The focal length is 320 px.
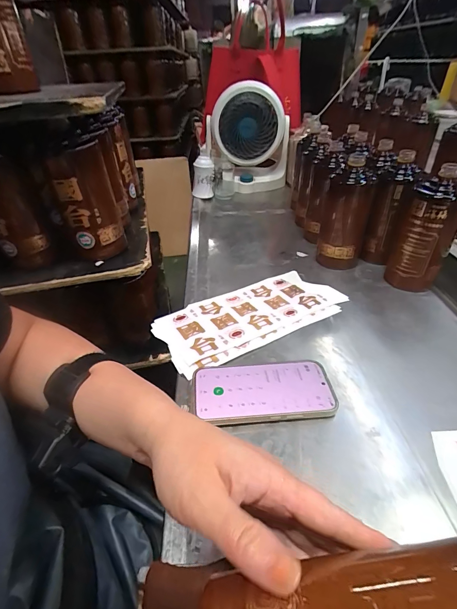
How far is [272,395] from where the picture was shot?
352 millimetres

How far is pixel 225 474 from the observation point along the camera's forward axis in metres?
0.181

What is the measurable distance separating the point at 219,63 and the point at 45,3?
1.031 metres

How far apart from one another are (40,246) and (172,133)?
1353 mm

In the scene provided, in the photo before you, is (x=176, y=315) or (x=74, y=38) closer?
(x=176, y=315)

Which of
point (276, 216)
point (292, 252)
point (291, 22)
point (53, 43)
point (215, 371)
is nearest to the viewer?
point (215, 371)

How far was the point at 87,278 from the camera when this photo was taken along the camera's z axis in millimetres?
464

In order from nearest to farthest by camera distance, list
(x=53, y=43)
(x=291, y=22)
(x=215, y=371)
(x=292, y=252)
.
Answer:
(x=215, y=371) < (x=292, y=252) < (x=291, y=22) < (x=53, y=43)

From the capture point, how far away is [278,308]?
49.7 centimetres

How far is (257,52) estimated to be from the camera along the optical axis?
85.0cm

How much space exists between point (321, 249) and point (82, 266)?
41.5cm

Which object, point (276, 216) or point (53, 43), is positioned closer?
point (276, 216)

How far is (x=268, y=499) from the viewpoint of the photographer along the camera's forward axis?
0.181m

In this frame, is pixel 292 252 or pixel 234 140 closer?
pixel 292 252

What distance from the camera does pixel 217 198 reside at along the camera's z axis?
89.4cm

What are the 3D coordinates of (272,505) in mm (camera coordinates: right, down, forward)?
(26, 117, 182)

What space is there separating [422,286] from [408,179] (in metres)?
0.179

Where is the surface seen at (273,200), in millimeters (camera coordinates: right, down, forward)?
(128, -297, 912)

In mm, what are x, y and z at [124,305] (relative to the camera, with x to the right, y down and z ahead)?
(-184, 2, 557)

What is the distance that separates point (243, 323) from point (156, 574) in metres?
0.305

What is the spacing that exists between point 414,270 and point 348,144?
37.4 centimetres

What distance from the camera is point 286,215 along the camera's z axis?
0.814m

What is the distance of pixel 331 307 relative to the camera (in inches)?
19.90
